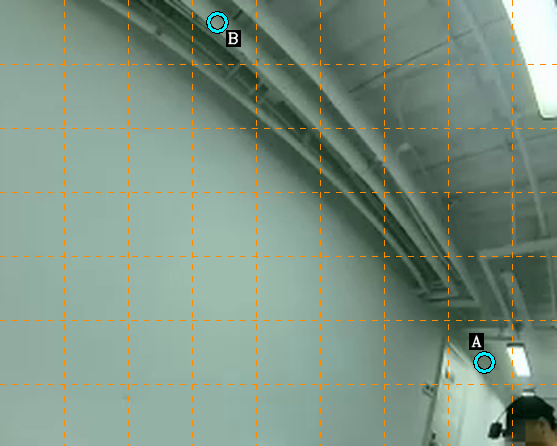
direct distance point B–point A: 4.76 m
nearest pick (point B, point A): point B
